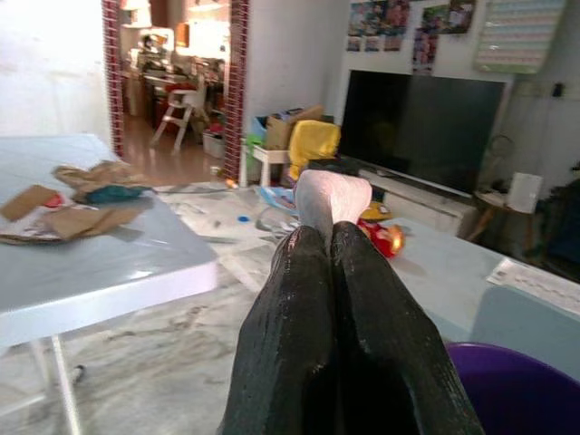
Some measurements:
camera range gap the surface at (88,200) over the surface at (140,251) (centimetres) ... 10.7
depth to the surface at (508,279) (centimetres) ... 107.8
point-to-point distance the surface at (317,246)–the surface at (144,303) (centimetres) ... 40.8
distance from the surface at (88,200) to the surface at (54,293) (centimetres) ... 24.4
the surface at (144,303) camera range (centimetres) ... 43.3
